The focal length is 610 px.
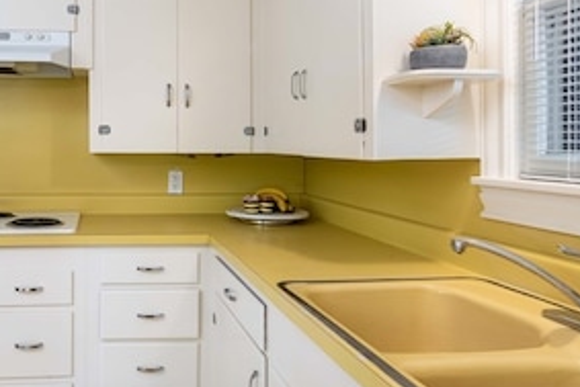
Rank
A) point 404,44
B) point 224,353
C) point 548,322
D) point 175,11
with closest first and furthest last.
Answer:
point 548,322 → point 404,44 → point 224,353 → point 175,11

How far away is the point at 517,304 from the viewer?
5.03ft

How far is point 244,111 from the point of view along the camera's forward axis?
2.85 metres

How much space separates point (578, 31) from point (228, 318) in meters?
1.33

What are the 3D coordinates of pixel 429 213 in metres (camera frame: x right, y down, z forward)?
(0.43, 0.06, 2.10)

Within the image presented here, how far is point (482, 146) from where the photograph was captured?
6.02ft

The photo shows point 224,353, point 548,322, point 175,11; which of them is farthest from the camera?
point 175,11

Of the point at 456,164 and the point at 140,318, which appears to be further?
the point at 140,318

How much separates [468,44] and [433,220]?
1.91 feet

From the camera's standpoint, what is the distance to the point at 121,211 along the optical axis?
3020 mm

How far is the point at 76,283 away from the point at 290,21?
1.34 m

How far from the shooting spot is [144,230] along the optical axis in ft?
8.39

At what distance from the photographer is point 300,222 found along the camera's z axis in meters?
2.91

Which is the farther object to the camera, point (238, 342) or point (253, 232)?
point (253, 232)

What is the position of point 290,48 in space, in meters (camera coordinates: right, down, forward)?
(-0.01, -0.57, 2.39)

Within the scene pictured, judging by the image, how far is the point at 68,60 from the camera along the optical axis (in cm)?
255

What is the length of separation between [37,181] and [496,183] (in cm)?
213

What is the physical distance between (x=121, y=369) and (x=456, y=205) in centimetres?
144

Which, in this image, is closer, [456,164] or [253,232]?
[456,164]

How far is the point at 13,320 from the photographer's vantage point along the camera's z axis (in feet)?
7.64

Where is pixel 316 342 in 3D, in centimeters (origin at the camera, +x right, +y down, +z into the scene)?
(4, 30, 130)

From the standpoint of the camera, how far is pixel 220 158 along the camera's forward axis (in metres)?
3.13

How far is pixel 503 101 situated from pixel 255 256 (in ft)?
2.80
